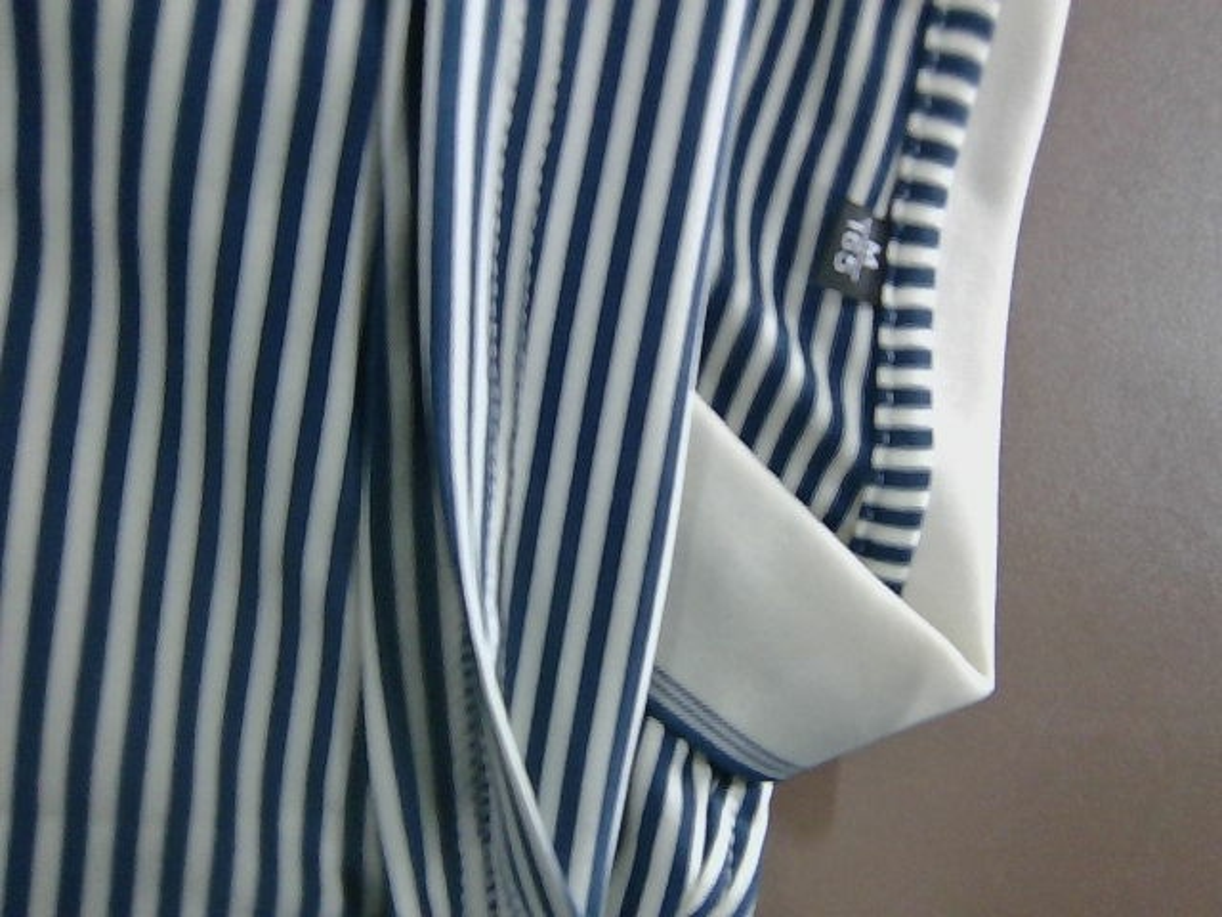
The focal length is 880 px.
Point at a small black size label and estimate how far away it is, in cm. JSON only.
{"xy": [854, 253], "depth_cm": 14.1}
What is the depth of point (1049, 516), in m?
0.175
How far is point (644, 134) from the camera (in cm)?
12.2
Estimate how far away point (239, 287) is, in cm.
11.5
